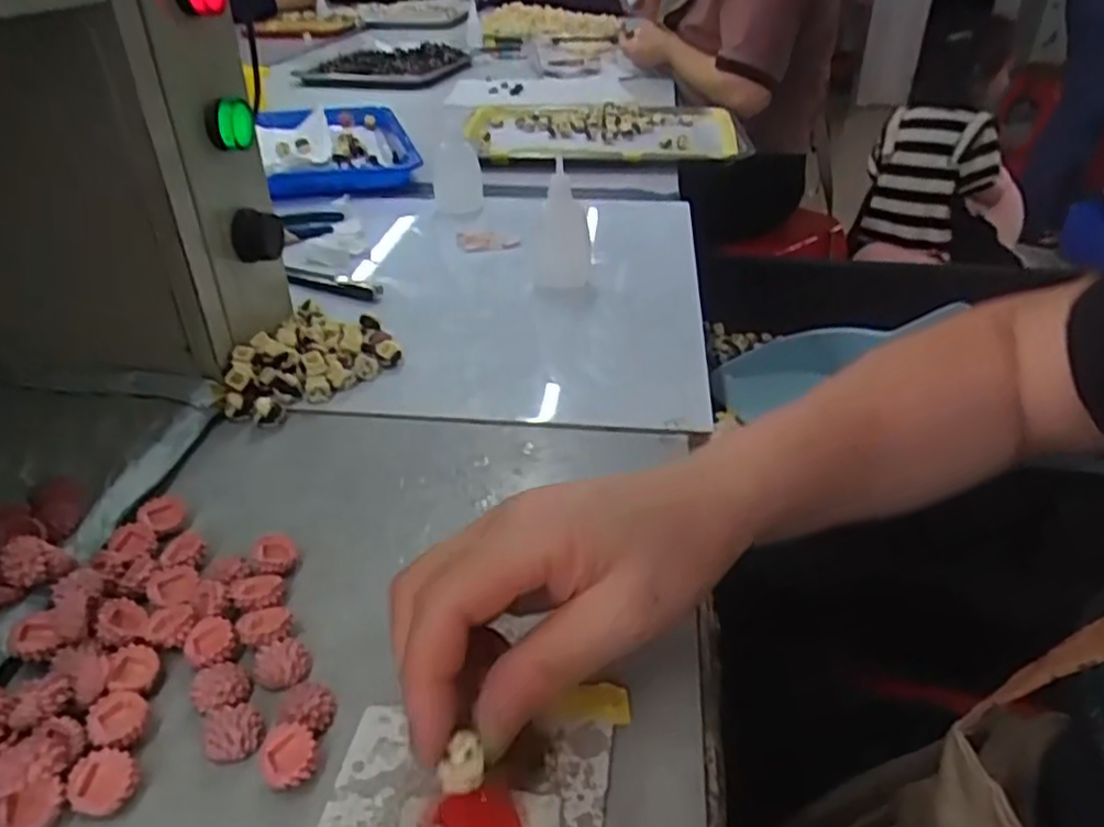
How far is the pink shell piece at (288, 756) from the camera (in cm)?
25.6
